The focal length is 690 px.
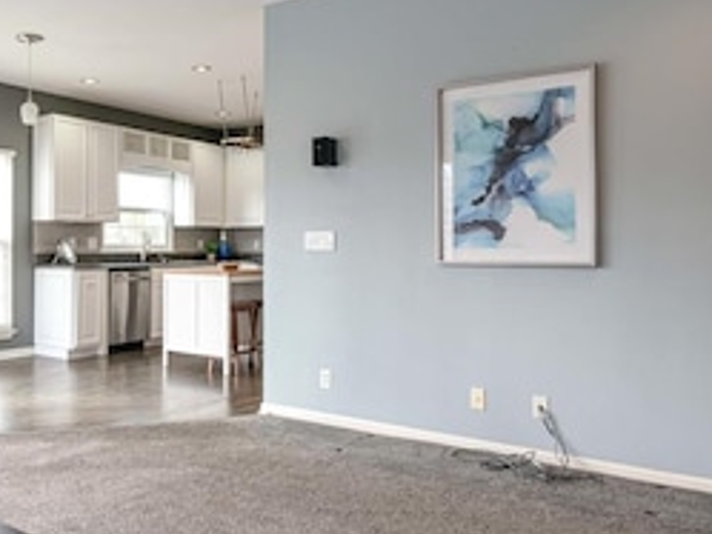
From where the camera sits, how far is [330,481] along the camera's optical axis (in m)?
3.36

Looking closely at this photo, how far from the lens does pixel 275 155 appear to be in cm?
451

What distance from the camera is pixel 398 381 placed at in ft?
13.7

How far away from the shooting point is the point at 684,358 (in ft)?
11.7

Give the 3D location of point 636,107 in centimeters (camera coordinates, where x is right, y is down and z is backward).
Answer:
(127, -78, -361)

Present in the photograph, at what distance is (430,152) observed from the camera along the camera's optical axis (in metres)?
4.05

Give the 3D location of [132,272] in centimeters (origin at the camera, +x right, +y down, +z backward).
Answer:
(-247, 5, -712)

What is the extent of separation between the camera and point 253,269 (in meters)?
6.15

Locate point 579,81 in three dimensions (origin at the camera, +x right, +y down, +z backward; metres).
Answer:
(1.03, -0.94, -3.67)

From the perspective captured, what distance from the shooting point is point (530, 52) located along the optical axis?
150 inches

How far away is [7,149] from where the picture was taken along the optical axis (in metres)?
6.21

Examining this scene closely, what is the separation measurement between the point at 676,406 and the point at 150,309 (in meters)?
5.32

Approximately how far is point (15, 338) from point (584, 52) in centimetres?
559

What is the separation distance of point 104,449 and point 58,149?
156 inches

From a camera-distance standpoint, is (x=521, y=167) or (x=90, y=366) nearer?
(x=521, y=167)

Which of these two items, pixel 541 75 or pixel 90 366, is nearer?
pixel 541 75

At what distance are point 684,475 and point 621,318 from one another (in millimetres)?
740

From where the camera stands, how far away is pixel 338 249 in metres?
4.34

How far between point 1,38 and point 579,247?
168 inches

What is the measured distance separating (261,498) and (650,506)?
5.43 feet

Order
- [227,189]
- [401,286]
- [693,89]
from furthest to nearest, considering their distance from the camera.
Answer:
[227,189] → [401,286] → [693,89]

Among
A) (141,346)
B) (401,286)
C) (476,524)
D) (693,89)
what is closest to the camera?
(476,524)

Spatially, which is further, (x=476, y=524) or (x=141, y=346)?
(x=141, y=346)
